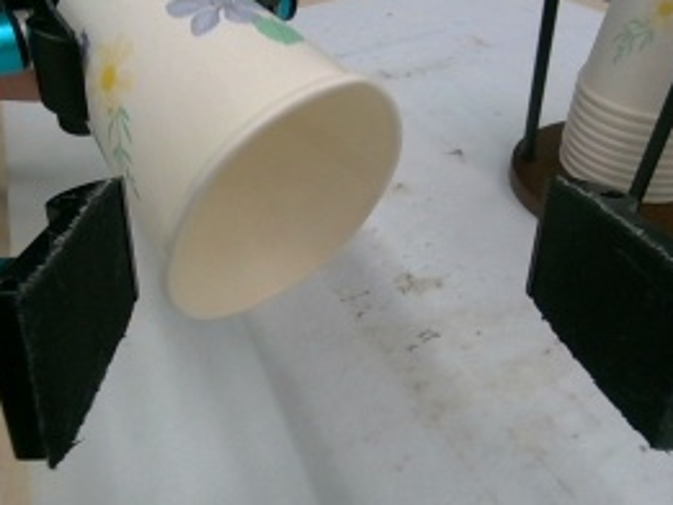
I need to know if pixel <140, 42> is closer than 20 cm to the camera.
Answer: yes
Pixel <473, 60> is how far from the camera?
Answer: 44.5 cm
I'm trying to tell which is farther from the camera, pixel <455, 271> or pixel <186, 449>.
Answer: pixel <455, 271>
